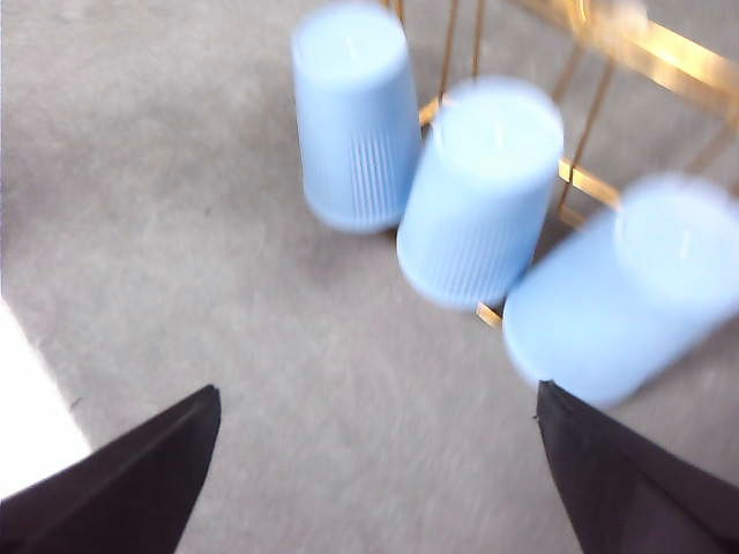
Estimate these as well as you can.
(1) In a top-bottom mirrored copy of this photo, which side shows the cups at (486, 191), right or left?
A: right
B: left
Solution: A
(2) Would the cups at (486, 191) have to move rightward in the picture to reach its centre?
A: yes
B: no
Solution: B
